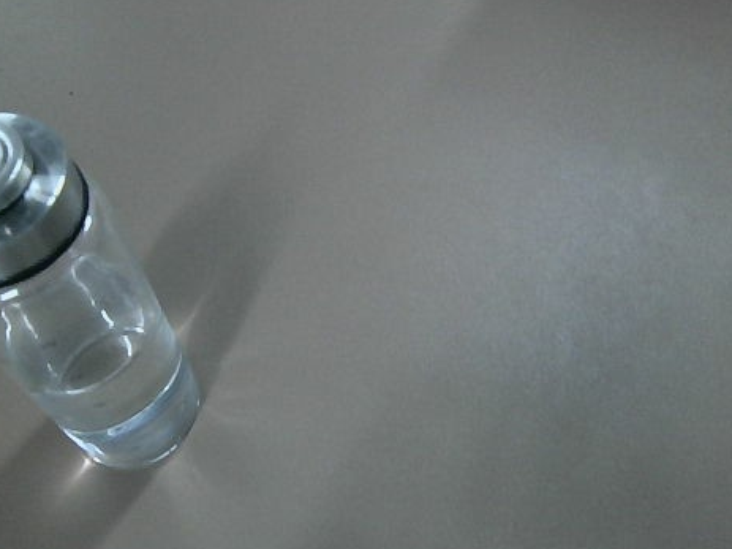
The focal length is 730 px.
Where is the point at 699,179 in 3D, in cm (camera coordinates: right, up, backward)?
(17.5, 5.0, -39.4)

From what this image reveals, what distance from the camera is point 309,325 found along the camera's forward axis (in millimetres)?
358

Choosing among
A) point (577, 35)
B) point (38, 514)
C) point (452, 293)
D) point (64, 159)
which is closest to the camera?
point (64, 159)

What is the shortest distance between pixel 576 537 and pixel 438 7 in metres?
0.323

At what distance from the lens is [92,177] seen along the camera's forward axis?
1.335ft

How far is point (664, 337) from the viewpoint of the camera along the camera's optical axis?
0.350 metres

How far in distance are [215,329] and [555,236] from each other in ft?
0.586

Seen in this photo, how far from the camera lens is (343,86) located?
436 mm

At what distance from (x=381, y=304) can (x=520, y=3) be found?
227 mm

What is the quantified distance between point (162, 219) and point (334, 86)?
0.426 ft

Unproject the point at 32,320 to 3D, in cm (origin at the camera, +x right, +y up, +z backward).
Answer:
(-10.2, -1.4, -21.8)

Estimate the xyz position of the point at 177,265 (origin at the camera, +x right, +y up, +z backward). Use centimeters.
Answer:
(-9.8, 0.5, -37.7)

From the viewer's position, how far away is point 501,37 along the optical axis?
45.2 cm

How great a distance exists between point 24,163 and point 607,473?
26.0cm

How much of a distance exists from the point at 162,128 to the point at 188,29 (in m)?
0.081

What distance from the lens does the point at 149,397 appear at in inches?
11.34

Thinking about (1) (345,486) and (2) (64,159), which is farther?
(1) (345,486)

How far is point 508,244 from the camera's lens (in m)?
0.378

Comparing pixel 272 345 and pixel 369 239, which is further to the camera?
pixel 369 239

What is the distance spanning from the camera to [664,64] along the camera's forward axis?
436 millimetres

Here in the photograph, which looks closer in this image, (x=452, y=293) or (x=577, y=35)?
(x=452, y=293)

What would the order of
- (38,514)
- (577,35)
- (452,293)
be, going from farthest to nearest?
(577,35)
(452,293)
(38,514)

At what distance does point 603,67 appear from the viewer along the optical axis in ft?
1.432
